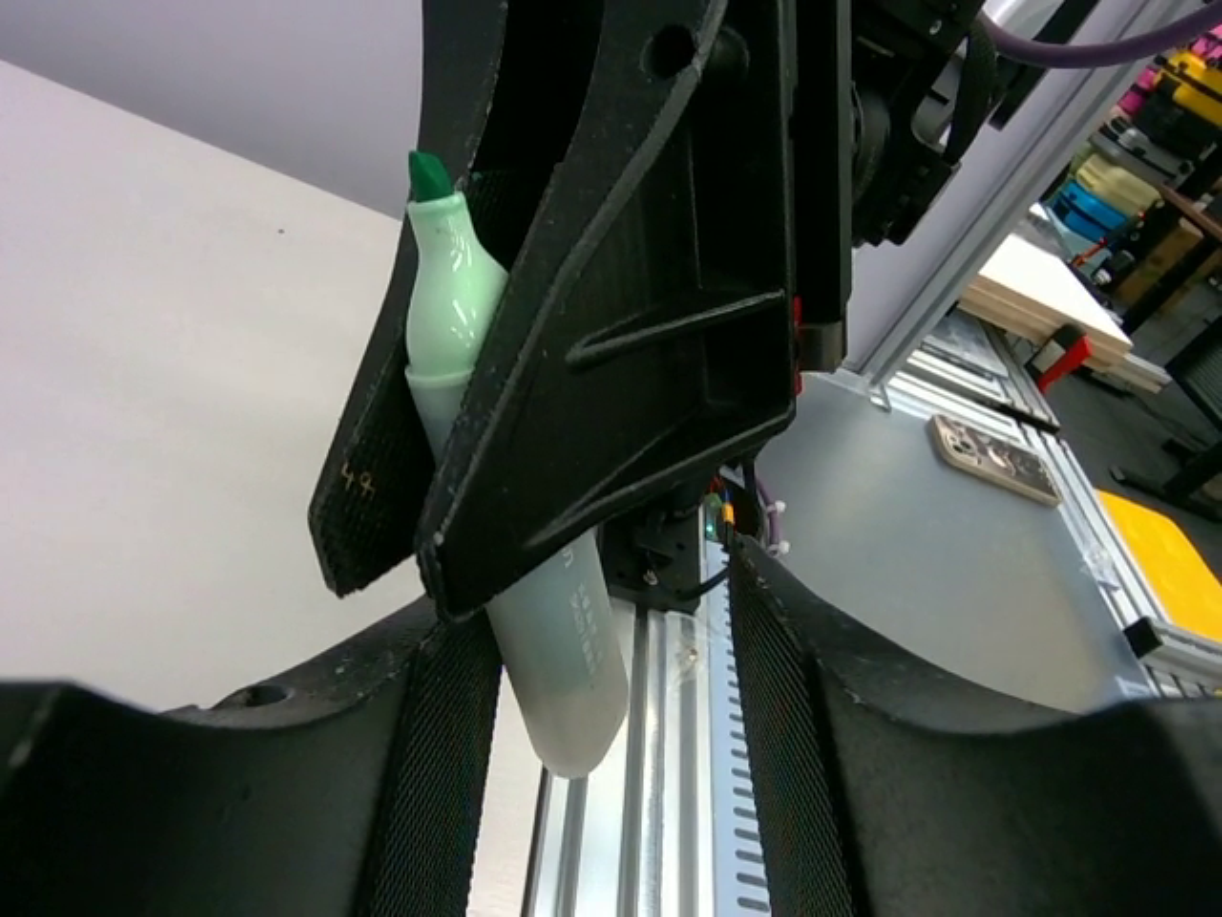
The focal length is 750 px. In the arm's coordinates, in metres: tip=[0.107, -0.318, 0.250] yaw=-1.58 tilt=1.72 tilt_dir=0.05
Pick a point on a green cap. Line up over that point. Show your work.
Green cap: at (430, 180)
Where the gripper would land: (613, 555)
Gap right in the image ≈ -0.050 m
Gap up in the image ≈ 0.012 m
Image right, in the arm's axes = (cos(yaw), sin(yaw)) = (cos(-1.58), sin(-1.58)) = (-0.009, -1.000)
Image up, in the arm's axes = (-sin(yaw), cos(yaw)) = (1.000, -0.009)
Move = gap right · image right + gap up · image up = -0.050 · (-0.009, -1.000) + 0.012 · (1.000, -0.009) = (0.012, 0.050) m
New position = tip + move = (0.107, -0.318) + (0.012, 0.050) = (0.119, -0.268) m
Length of the move = √(0.012² + 0.050²) = 0.051 m
Lined up to begin with (within 0.02 m)? 0.051 ≥ 0.02, so no
